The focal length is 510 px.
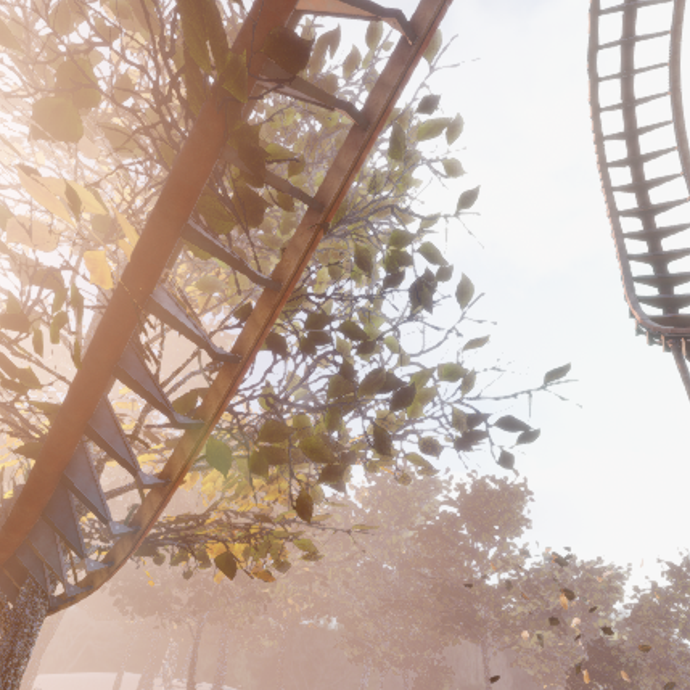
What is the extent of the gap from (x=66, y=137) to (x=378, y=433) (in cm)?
565

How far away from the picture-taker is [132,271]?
544 centimetres

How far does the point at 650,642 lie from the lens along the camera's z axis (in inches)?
2111

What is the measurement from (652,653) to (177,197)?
73.2 m

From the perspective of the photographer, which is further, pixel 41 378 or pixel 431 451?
pixel 41 378

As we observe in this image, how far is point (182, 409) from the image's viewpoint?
7586 mm

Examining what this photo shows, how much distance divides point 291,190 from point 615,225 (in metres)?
12.8

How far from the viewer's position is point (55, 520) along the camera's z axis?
22.7 ft

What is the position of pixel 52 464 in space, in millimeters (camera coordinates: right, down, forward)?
(-3584, 1465, 6287)

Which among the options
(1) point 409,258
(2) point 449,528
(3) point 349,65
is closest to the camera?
(1) point 409,258

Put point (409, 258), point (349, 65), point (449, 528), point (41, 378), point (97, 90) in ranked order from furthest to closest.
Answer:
point (449, 528), point (41, 378), point (349, 65), point (409, 258), point (97, 90)

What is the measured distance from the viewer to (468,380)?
9376 mm

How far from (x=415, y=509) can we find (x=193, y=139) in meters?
74.5

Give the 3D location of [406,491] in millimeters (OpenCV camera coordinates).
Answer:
(8919, 21475, 74701)

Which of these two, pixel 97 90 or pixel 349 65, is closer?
pixel 97 90

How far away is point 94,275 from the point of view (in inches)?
179

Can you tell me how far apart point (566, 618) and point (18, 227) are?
60083mm

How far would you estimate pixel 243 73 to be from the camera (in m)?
4.48

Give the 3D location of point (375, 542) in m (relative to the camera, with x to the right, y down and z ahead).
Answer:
(4.58, 29.84, 76.73)

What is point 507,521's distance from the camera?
2256 inches

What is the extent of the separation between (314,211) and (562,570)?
58.7m

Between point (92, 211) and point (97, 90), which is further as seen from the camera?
point (97, 90)

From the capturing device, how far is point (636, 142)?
624 inches
